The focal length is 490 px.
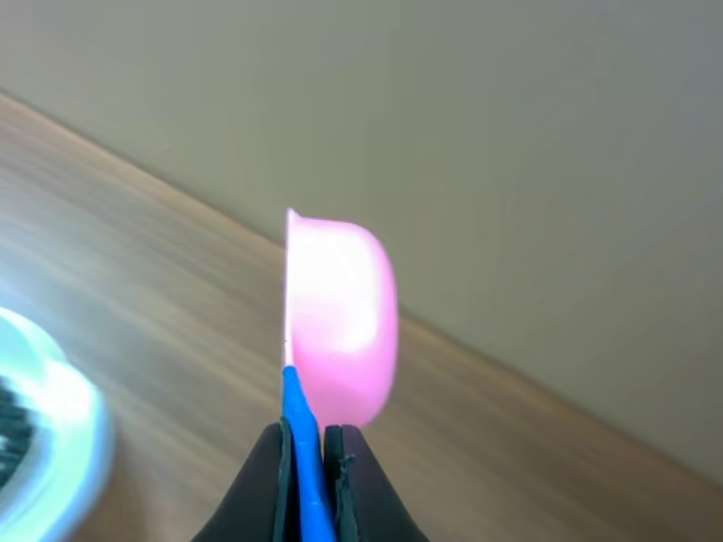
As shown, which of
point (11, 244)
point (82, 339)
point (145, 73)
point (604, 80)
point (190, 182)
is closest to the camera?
point (604, 80)

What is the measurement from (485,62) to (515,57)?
0.068 ft

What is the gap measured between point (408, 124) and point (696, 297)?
10.47 inches

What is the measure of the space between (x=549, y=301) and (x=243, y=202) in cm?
33.3

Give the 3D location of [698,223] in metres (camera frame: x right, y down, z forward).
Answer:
(0.242, -0.034, 0.375)

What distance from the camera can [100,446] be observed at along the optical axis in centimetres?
33.4

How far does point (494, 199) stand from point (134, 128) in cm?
40.8

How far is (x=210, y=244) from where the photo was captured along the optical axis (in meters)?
0.523

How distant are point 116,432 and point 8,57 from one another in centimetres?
49.9

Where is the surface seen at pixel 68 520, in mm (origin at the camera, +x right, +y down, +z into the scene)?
(-194, 165, 305)

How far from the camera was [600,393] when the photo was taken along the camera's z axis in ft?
1.652

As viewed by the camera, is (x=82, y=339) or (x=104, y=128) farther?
(x=104, y=128)

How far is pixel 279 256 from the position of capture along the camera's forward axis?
0.542 m

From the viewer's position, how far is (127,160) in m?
0.573

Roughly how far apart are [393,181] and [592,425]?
12.49 inches

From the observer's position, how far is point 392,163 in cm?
44.4

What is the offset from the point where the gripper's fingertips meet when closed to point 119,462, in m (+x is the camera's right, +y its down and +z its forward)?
(-0.173, 0.110, 0.257)

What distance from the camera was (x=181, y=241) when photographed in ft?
1.689

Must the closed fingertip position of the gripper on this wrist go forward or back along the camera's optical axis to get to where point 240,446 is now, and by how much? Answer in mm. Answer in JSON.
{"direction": "forward", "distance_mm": 294}

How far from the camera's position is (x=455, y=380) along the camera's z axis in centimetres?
49.9

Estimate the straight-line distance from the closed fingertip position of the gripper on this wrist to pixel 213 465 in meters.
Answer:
0.320

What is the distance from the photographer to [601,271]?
0.426m

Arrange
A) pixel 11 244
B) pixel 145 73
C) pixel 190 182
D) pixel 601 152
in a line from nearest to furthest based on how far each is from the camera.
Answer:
pixel 601 152, pixel 11 244, pixel 145 73, pixel 190 182

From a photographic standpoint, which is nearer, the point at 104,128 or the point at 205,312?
the point at 205,312

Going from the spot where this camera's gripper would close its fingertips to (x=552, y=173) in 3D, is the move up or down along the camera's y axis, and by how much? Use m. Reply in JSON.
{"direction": "up", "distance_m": 0.110}

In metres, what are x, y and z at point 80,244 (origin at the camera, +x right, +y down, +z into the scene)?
(-0.286, -0.027, 0.472)

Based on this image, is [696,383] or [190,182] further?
[190,182]
